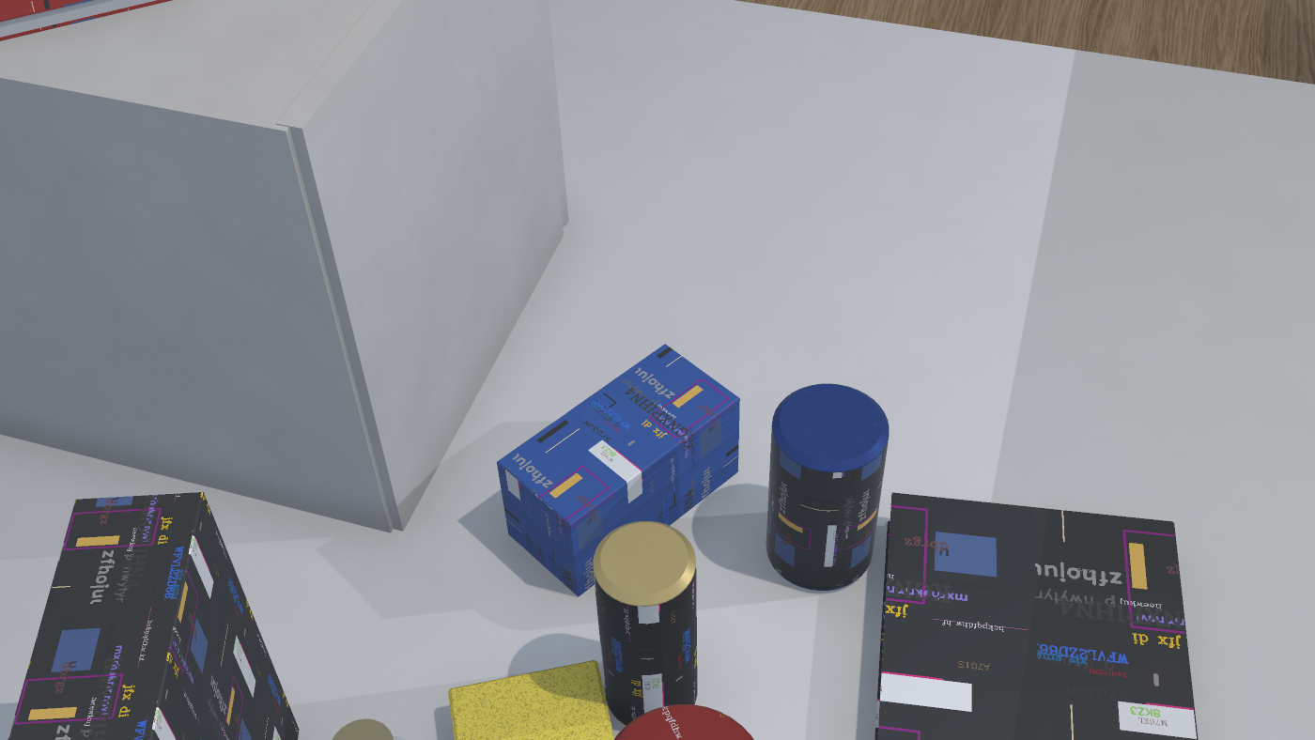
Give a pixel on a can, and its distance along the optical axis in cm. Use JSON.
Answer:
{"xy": [825, 485], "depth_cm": 81.0}

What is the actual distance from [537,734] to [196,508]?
23.8 cm

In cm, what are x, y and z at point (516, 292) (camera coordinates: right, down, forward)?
(-10.1, -5.5, 104.1)

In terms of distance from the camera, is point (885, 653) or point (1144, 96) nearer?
point (885, 653)

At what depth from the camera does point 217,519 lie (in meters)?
0.938

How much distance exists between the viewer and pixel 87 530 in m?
0.659

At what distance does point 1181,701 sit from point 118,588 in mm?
553

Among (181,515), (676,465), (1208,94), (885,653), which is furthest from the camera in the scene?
(1208,94)

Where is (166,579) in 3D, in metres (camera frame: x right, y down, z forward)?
(-0.215, 0.092, 0.639)

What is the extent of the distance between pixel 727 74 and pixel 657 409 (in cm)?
46.3

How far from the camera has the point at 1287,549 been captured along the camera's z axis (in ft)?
2.954

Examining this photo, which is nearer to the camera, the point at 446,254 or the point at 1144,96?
the point at 446,254

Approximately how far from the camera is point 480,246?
3.131ft

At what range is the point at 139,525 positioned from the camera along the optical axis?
0.660m

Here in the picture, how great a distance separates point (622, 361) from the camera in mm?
1026

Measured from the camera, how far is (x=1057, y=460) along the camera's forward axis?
0.954 m

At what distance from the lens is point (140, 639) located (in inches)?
24.33

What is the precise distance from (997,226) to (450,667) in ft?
1.775
